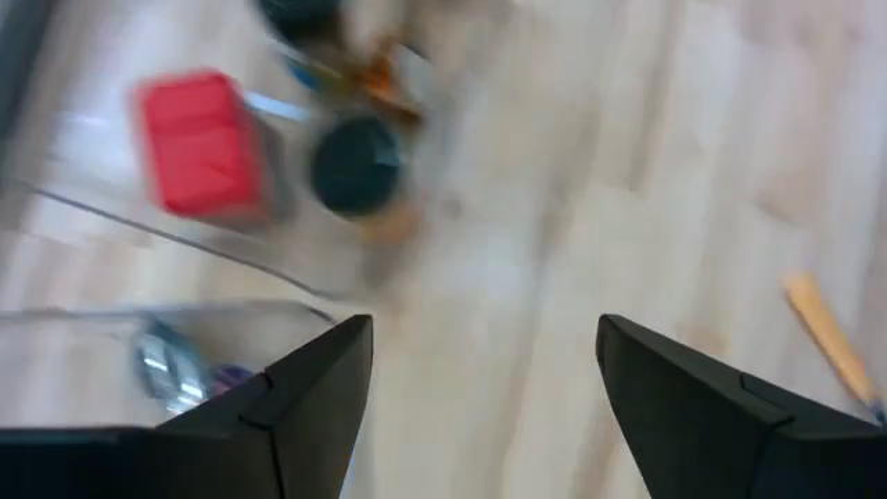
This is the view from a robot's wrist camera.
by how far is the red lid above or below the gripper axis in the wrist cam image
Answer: up 3.9 centimeters
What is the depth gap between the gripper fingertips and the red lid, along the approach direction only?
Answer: roughly 12.0 centimeters
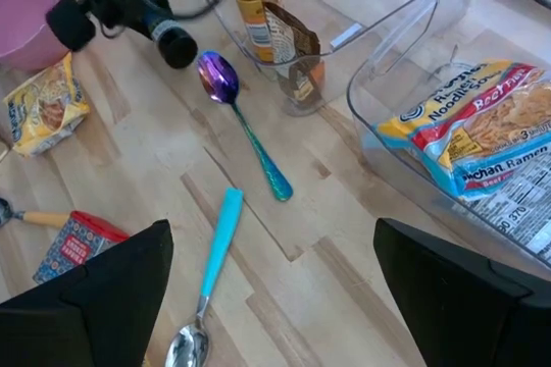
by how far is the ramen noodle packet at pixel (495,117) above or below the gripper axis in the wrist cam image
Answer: up 1.4 centimeters
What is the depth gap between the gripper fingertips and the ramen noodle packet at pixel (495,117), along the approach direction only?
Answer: roughly 15.0 centimeters
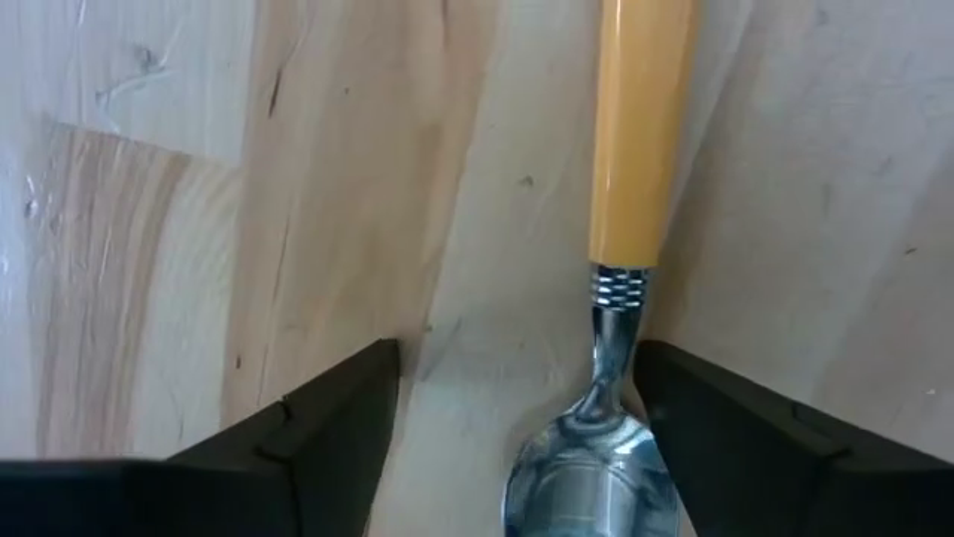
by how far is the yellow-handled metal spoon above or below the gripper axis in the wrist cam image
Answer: down 2.2 centimeters
